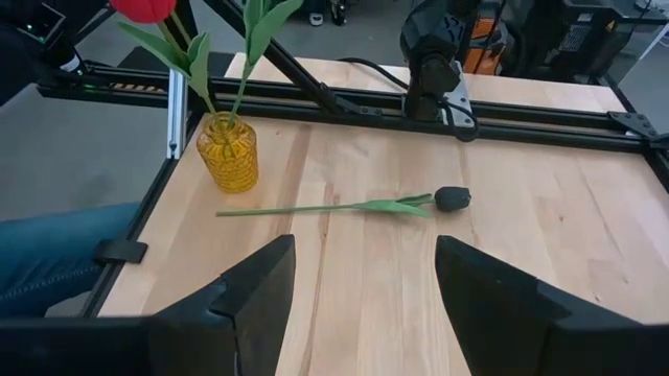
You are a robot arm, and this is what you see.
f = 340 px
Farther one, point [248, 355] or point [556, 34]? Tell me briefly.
Comparing point [248, 355] with point [556, 34], the object at greater depth is point [556, 34].
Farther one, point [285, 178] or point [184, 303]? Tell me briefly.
Comparing point [285, 178] with point [184, 303], the object at greater depth is point [285, 178].
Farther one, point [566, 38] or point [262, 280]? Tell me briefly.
Comparing point [566, 38] with point [262, 280], the object at greater depth is point [566, 38].
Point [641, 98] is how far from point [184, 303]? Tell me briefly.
The actual distance between point [184, 303] and point [641, 98] is close to 285.3 centimetres.
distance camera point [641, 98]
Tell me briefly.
From where the picture was taken, point [641, 98] is about 208.4 centimetres away.
